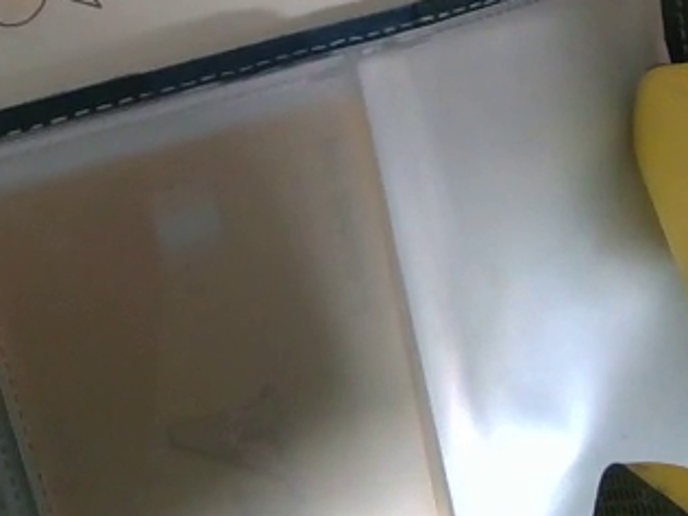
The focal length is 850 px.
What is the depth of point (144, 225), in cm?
10.6
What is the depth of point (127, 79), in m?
0.116
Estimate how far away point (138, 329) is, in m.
0.108
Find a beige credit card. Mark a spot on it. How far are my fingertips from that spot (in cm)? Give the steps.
Where the fingertips would meet: at (273, 505), depth ≈ 9.4 cm
Beige credit card: at (194, 314), depth ≈ 11.0 cm
Ahead = object depth − fingertip depth = 11.0 − 9.4 = 1.6 cm
Right of the fingertips ≈ -1.0 cm
Down from the fingertips ≈ -1.9 cm
Distance = √(ahead² + right² + down²) = √(1.6² + (-1.0)² + (-1.9)²) = 2.7 cm
